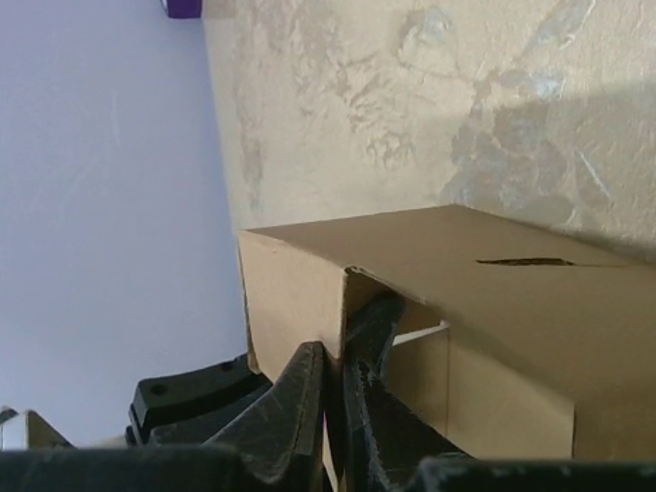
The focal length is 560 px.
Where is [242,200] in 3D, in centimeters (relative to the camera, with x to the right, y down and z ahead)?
(-9.6, -5.1, 63.6)

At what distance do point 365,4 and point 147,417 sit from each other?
23.6 cm

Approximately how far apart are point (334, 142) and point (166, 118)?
0.402 meters

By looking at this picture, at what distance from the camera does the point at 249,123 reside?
1.830ft

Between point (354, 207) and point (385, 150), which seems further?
point (354, 207)

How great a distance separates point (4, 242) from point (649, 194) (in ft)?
2.236

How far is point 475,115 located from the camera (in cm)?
23.2

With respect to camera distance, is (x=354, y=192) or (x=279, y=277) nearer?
(x=279, y=277)

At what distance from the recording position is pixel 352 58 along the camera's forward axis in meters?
0.328

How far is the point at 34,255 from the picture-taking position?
666 mm

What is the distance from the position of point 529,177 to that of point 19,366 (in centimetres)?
66.9

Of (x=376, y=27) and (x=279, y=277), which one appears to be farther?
(x=376, y=27)

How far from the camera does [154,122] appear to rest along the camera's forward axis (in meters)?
0.701

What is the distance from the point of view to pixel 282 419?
0.091 m

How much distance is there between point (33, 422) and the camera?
0.201 metres

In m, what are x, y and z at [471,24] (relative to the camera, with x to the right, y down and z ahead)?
(0.057, -0.088, 0.227)

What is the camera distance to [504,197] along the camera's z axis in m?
0.223

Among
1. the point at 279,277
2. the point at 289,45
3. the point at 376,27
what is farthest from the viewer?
the point at 289,45

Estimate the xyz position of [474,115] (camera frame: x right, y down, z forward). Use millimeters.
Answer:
(61, -54, 233)

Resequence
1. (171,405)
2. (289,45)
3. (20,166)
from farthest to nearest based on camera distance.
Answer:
1. (20,166)
2. (289,45)
3. (171,405)

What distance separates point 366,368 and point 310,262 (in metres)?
0.037

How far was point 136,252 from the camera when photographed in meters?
0.706

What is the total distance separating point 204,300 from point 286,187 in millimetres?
316
